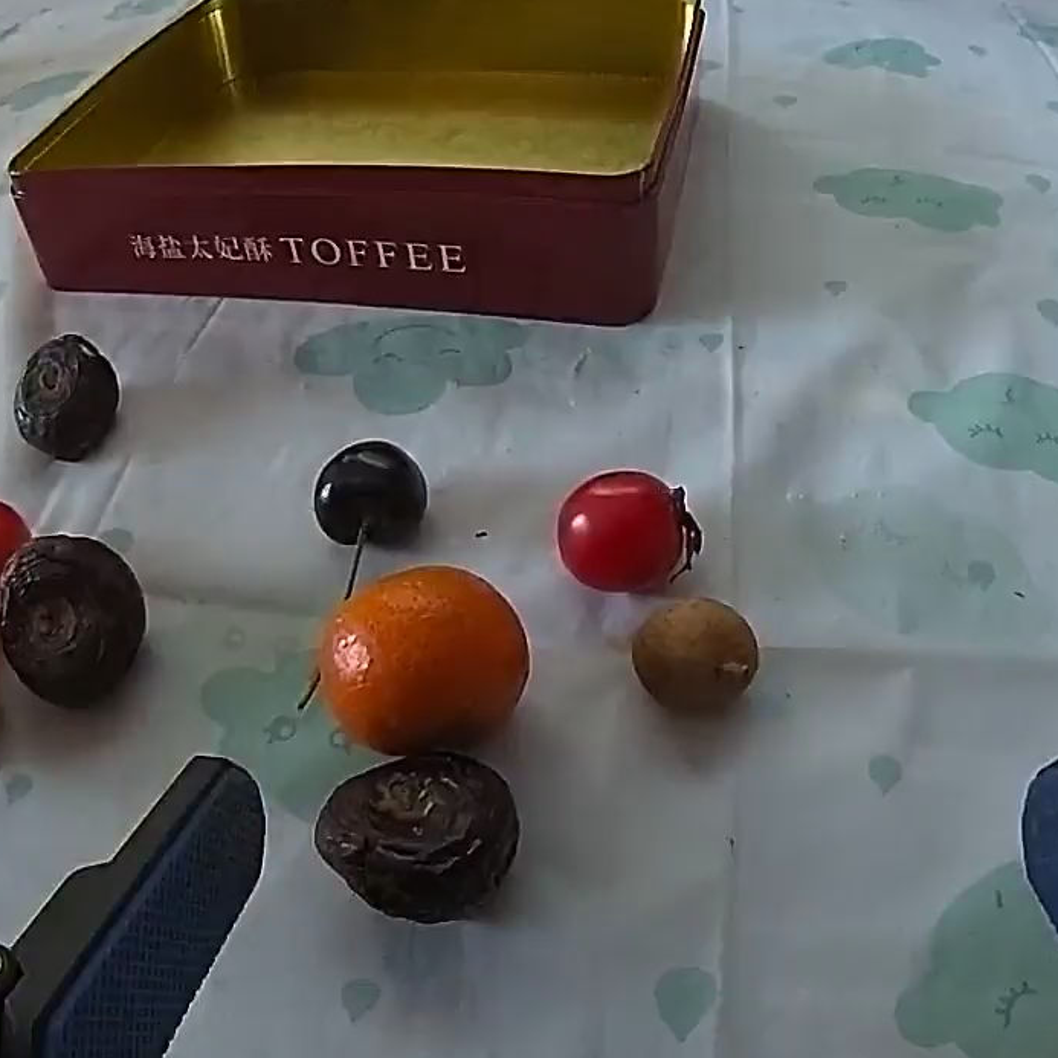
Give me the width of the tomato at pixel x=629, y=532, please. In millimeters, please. 32
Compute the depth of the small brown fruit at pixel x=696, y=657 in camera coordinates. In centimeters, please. 18.9
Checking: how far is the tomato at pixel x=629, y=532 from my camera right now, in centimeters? 20.6
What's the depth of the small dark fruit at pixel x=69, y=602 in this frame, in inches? 7.3
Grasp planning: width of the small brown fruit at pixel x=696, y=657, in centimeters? 2.5
